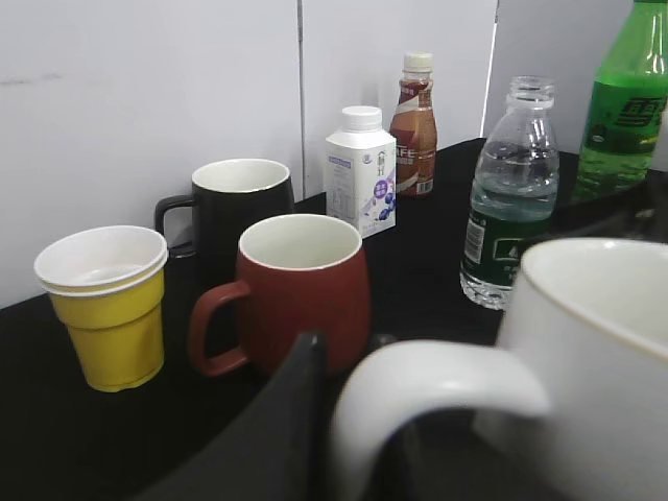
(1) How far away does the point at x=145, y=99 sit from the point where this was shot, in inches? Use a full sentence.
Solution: Looking through the camera, the point at x=145, y=99 is about 17.0in away.
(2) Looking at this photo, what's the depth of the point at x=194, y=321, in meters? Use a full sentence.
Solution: The point at x=194, y=321 appears at a camera distance of 0.283m.
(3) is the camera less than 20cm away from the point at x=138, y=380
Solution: No
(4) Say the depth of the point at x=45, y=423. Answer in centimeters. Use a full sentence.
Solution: The camera sees the point at x=45, y=423 at a depth of 28.4cm.
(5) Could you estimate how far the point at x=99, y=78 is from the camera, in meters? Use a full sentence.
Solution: Measured from the camera, the point at x=99, y=78 is 0.401m away.
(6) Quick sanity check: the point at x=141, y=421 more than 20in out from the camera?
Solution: No
